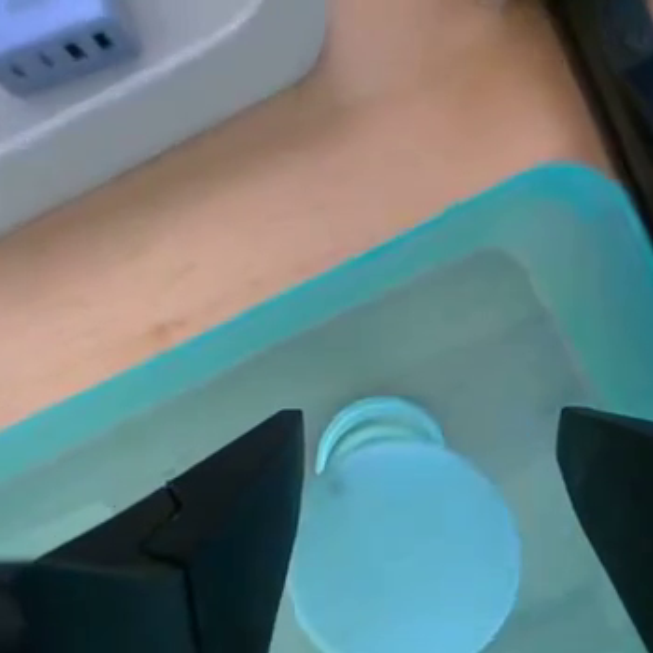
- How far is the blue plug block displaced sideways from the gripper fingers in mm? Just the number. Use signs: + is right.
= -112
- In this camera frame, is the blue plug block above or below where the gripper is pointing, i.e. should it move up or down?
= up
